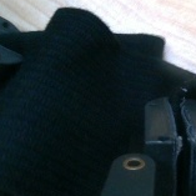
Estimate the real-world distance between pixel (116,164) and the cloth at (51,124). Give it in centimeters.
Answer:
3.1 cm.
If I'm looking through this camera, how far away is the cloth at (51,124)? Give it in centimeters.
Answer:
9.3 cm.
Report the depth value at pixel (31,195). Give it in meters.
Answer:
0.080 m.
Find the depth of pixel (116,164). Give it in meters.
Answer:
0.071 m.
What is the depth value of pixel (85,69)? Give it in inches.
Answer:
3.8 in.
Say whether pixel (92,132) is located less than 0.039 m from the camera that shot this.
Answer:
Nope.
